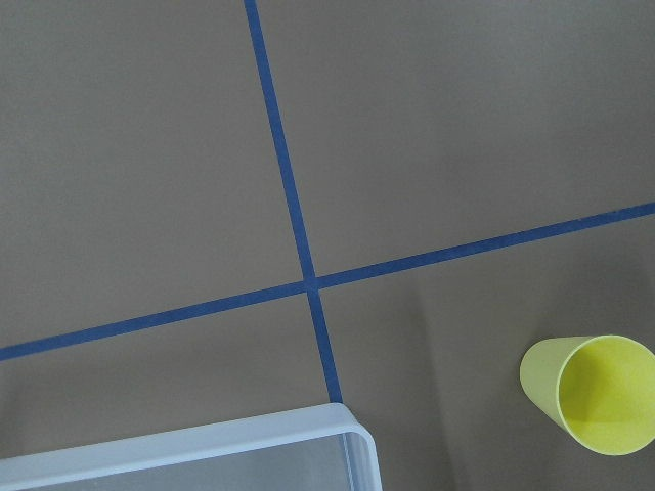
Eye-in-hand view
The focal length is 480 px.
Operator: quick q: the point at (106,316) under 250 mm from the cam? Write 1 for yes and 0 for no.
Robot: 0
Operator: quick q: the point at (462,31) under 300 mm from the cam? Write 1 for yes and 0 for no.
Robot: 0
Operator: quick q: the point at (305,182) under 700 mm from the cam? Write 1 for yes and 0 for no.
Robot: 1
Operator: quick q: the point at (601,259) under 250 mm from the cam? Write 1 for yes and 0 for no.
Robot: 0
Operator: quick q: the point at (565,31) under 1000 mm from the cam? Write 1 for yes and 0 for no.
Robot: 1
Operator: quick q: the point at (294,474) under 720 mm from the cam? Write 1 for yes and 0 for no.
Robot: 1
